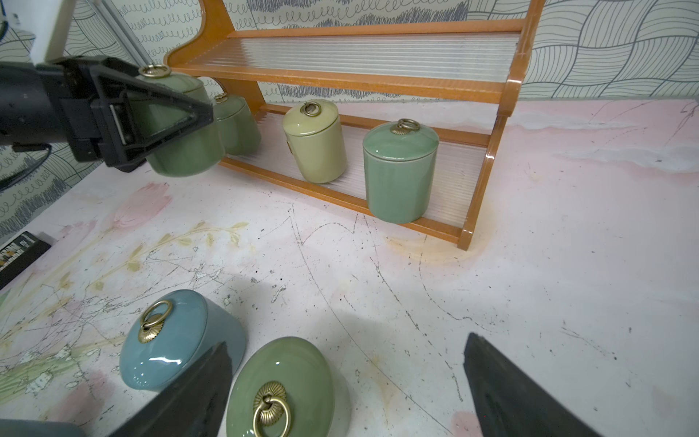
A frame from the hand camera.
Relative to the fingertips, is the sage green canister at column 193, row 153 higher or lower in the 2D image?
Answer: higher
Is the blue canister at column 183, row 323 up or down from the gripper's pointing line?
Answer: down
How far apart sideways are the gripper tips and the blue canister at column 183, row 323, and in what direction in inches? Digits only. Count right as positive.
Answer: -5.4
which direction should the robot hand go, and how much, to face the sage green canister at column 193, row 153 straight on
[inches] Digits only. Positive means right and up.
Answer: [-6.0, 1.1]
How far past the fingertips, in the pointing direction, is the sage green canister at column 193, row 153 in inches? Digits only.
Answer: 7.0
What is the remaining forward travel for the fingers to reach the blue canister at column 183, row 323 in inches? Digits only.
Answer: 3.1
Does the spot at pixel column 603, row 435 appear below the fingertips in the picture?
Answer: yes
